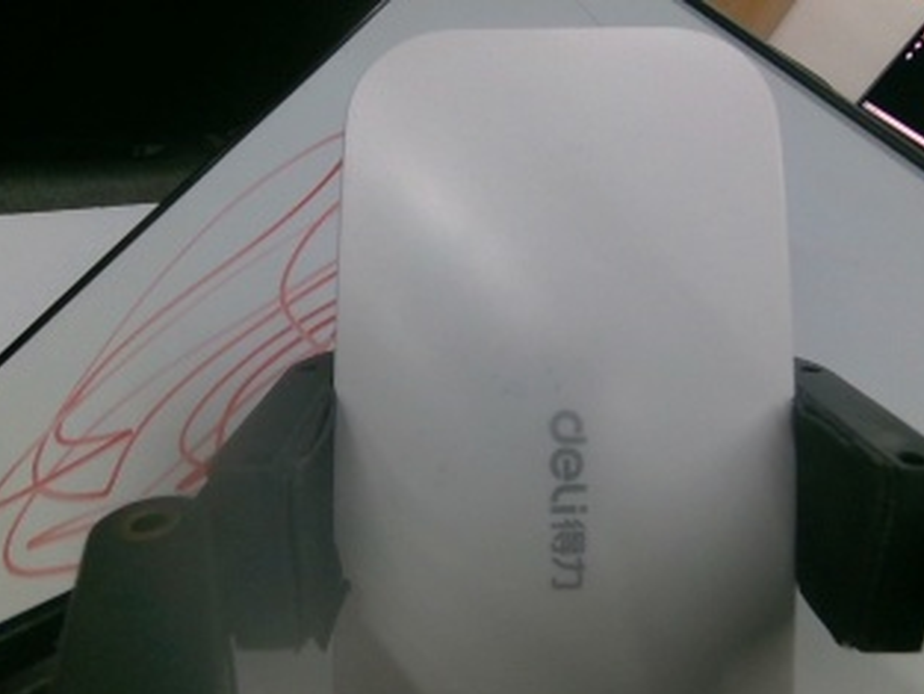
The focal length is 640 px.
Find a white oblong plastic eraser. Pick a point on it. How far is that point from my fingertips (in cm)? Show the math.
Where the fingertips would meet: at (542, 391), depth: about 11.2 cm
White oblong plastic eraser: at (565, 338), depth: about 8.4 cm
Forward = object depth - fingertip depth = 8.4 - 11.2 = -2.8 cm
Right of the fingertips: about 0.1 cm
Down from the fingertips: about -0.9 cm
Total distance = sqrt(forward^2 + right^2 + down^2) = sqrt((-2.8)^2 + 0.1^2 + (-0.9)^2) = 2.9 cm
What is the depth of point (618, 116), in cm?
8.9
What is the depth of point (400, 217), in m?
0.088
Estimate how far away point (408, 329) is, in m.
0.085
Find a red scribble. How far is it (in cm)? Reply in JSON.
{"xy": [228, 317], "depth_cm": 17.3}
